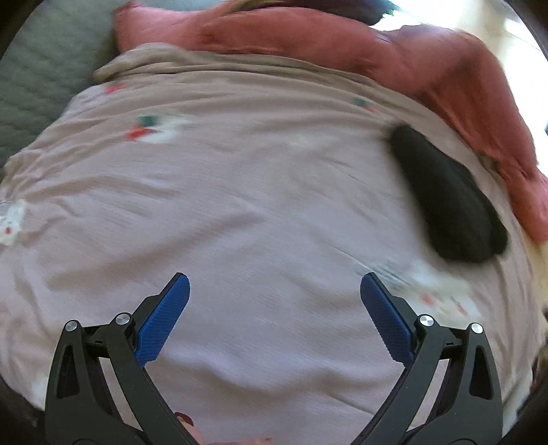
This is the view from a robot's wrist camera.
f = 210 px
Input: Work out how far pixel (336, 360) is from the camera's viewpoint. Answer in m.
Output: Around 0.117 meters.
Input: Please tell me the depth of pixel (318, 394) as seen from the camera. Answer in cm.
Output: The camera is 10.1 centimeters from pixel (318, 394).
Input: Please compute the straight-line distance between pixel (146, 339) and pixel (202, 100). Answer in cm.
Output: The distance is about 32.9 centimeters.
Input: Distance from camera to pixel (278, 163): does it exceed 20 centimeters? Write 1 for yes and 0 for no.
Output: 1
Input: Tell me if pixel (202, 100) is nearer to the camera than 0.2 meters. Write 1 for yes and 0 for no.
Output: 0
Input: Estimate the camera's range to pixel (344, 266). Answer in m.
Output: 0.168 meters or so.
